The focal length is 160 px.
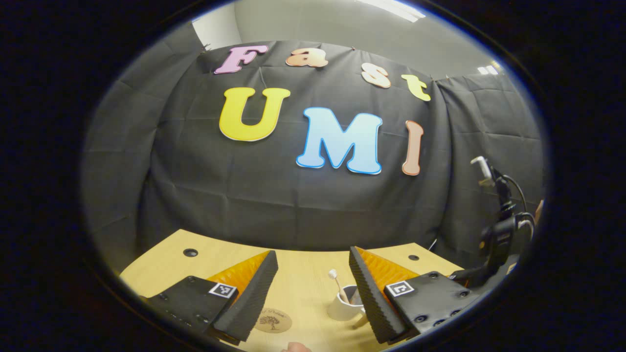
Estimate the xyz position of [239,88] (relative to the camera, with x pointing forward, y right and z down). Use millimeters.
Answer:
(643, -397, -570)

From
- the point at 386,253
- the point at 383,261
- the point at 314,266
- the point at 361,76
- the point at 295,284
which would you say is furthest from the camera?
the point at 361,76

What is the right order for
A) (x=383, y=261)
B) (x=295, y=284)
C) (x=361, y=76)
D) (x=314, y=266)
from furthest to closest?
(x=361, y=76)
(x=314, y=266)
(x=295, y=284)
(x=383, y=261)

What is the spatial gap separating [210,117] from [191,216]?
61.1cm

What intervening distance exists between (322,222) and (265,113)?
2.176ft

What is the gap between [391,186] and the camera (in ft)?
2.45

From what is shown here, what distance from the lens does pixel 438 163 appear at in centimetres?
78.4

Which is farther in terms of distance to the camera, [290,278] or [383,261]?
[290,278]

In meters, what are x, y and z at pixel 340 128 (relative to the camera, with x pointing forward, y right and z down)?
(0.707, 0.131, -0.282)

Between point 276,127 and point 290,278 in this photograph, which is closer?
point 290,278

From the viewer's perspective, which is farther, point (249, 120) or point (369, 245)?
point (369, 245)

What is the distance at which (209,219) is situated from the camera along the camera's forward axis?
2.159 ft

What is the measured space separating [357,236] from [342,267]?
0.874 ft

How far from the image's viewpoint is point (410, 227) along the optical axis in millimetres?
784

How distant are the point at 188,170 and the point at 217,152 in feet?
0.72

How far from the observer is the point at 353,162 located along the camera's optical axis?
72.0cm

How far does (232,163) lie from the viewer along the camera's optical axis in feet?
2.17

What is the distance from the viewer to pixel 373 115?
0.72 m

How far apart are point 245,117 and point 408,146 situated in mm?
887

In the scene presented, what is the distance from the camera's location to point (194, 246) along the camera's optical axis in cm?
45.6

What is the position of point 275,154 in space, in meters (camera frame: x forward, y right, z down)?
(0.685, -0.171, -0.132)

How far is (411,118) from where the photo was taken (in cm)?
75.0

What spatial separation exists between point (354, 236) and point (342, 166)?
16.20 inches
